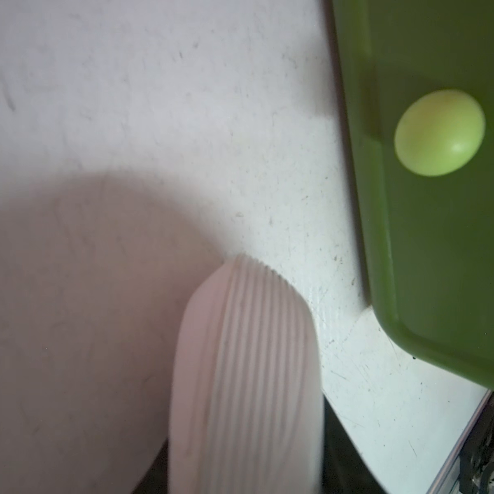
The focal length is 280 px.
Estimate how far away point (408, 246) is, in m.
0.115
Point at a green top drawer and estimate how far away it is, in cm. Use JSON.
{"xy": [487, 241], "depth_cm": 9.4}
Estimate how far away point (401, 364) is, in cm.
18.8
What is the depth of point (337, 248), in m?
0.128
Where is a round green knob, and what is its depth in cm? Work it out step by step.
Location: (440, 127)
Opposite edges: (411, 104), (468, 161)
Apparent size = sqrt((468 - 411)^2 + (161 - 104)^2) = 81 px
True size: about 2.3 cm
Depth = focal length * true size / apparent size = 280 * 2.3 / 81 = 8.0 cm
